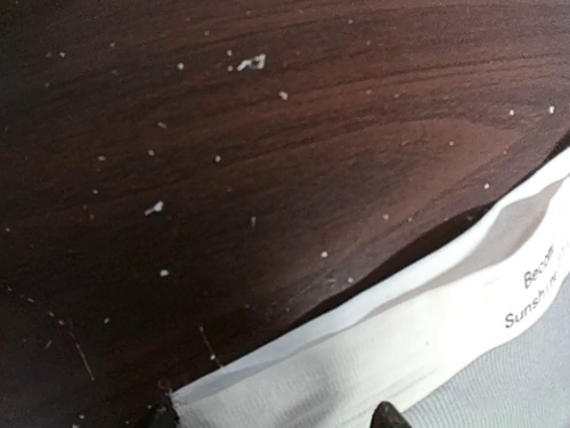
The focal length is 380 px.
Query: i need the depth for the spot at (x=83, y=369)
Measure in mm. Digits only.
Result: 95
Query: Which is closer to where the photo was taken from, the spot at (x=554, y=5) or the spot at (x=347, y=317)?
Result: spot at (x=347, y=317)
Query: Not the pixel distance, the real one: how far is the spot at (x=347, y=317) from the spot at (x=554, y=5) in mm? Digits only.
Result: 181
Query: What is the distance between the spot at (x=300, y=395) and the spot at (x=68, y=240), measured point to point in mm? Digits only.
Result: 82
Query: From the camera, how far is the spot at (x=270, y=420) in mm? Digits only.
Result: 105
